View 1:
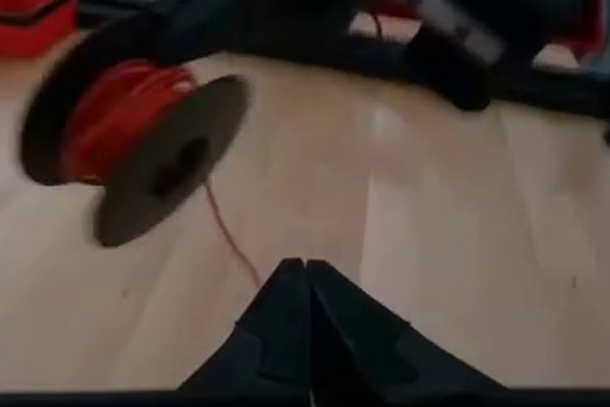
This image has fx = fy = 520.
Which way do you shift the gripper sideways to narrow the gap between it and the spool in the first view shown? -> Left.
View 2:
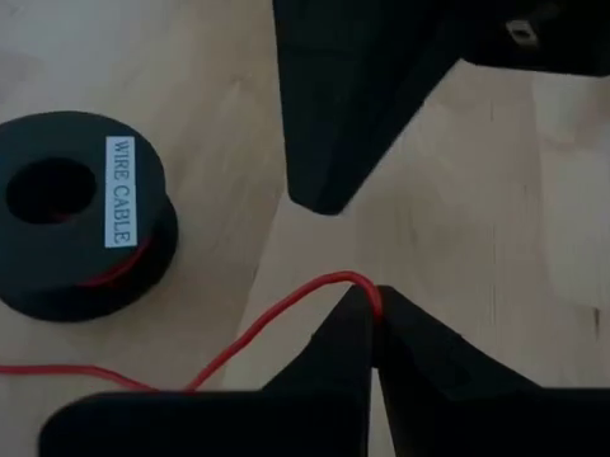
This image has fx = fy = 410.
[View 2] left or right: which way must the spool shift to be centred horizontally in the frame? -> Right.
